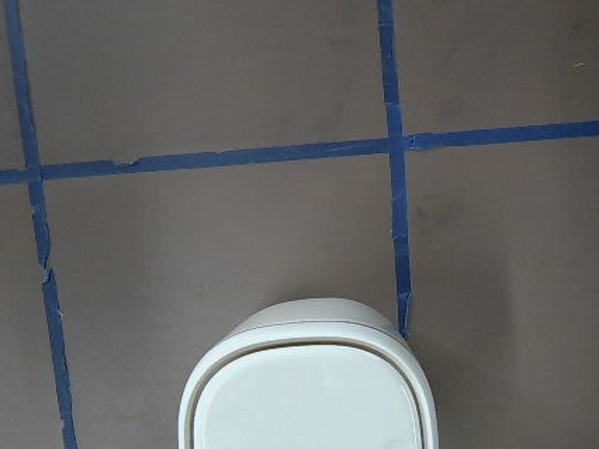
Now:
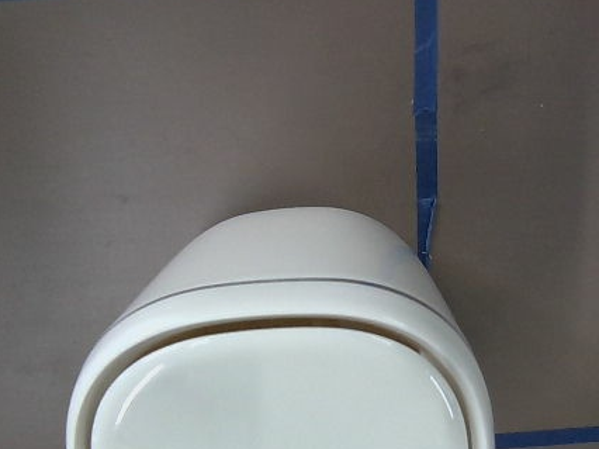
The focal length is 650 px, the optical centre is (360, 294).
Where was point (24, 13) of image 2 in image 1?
[147, 180]
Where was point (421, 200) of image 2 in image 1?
[399, 295]
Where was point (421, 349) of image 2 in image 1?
[389, 360]
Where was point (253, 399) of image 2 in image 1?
[291, 389]
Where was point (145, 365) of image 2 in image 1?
[228, 368]
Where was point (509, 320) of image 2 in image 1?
[466, 379]
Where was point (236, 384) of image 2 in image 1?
[282, 380]
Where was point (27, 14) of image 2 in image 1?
[149, 180]
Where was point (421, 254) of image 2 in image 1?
[401, 331]
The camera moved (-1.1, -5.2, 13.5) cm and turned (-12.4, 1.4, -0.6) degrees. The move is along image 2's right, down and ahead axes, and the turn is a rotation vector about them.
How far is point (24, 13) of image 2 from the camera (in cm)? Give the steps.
In image 1: (147, 180)
Lens distortion: small
With the camera's turn undone = (147, 180) rotated by (12.4, -1.4, 0.6) degrees = (117, 22)
Parallax in x = 117 − 24 = 93 px
Pixels from centre = 117 − 360 = -243 px
Depth = (focal length × move right − pixels from centre × move ahead) ÷ parallax = (650 × (-1.1) − (-243) × 13.5) ÷ 93 = (-715 − (-3280.5)) ÷ 93 = 2565.5 ÷ 93 = 27.6 cm
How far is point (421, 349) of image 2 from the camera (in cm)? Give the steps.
In image 1: (389, 360)
Lens distortion: small
With the camera's turn undone = (389, 360) rotated by (12.4, -1.4, 0.6) degrees = (373, 219)
Parallax in y = 219 − 349 = -130 px
Pixels from centre = 219 − 294 = -75 px
Depth = (focal length × move down − pixels from centre × move ahead) ÷ parallax = (650 × (-5.2) − (-75) × 13.5) ÷ (-130) = (-3380 − (-1012.5)) ÷ (-130) = -2367.5 ÷ (-130) = 18.2 cm
